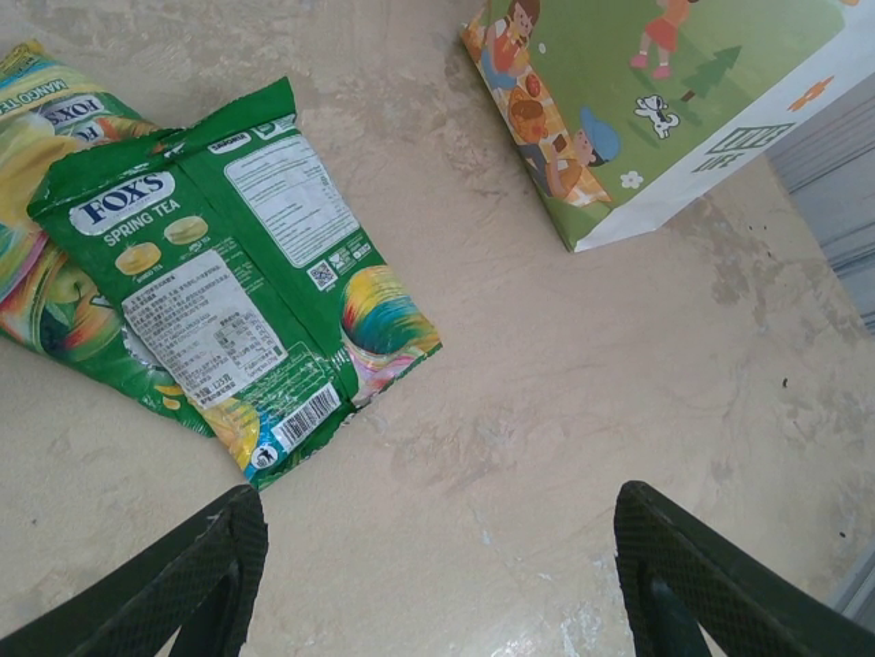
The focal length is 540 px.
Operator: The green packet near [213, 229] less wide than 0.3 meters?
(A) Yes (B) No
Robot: (A) Yes
